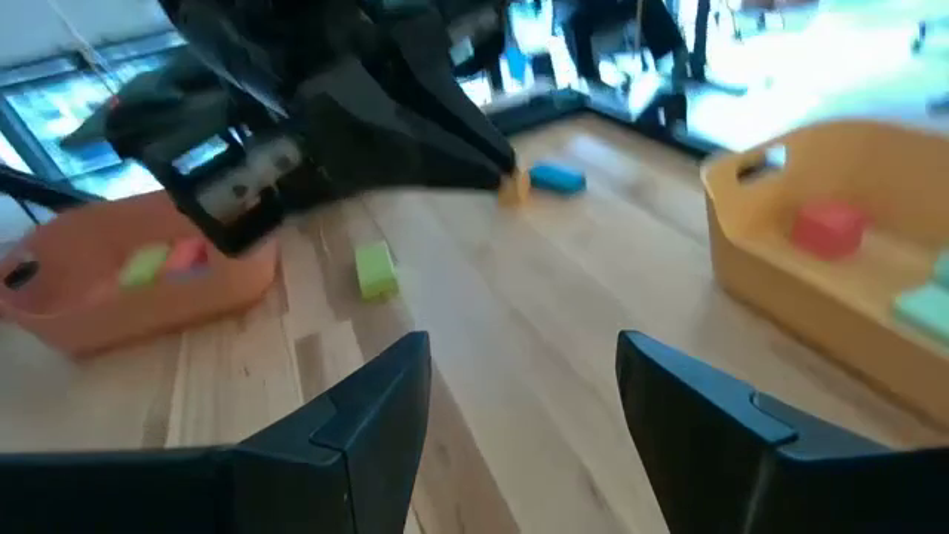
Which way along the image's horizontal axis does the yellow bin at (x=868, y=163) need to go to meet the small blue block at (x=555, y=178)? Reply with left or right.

Left.

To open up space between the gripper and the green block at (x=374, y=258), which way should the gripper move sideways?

Right.

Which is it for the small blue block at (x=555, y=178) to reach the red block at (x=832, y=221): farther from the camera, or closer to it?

Closer.

